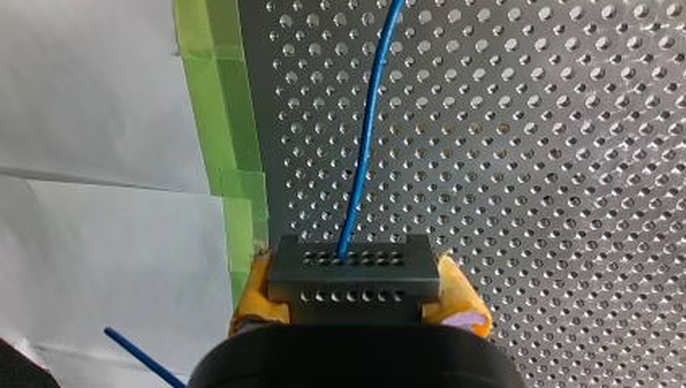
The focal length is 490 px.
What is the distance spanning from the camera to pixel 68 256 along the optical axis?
0.505m

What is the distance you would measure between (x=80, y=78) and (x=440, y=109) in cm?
29.3

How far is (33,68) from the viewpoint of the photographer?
0.404 metres

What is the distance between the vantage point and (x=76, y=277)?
52.0 cm

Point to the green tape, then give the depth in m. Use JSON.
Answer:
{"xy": [220, 122], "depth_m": 0.399}

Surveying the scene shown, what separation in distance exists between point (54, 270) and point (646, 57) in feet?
1.889

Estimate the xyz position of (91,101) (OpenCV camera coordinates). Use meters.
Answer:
(-0.212, -0.089, 0.410)

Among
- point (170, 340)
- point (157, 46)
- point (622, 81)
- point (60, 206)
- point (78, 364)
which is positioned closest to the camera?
point (622, 81)

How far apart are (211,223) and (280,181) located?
0.276 ft

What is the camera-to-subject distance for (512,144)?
14.77 inches

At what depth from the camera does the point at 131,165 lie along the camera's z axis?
433 mm

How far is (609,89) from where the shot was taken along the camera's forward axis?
0.348 meters

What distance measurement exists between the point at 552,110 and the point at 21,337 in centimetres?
64.0

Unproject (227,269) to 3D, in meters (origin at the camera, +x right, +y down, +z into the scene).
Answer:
(-0.114, 0.060, 0.472)

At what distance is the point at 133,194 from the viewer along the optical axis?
44.8 centimetres

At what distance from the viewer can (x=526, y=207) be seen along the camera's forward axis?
39.6 cm

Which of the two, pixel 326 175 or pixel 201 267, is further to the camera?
pixel 201 267

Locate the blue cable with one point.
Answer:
(368, 136)

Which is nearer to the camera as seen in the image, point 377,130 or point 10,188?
point 377,130

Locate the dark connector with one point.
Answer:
[353, 267]
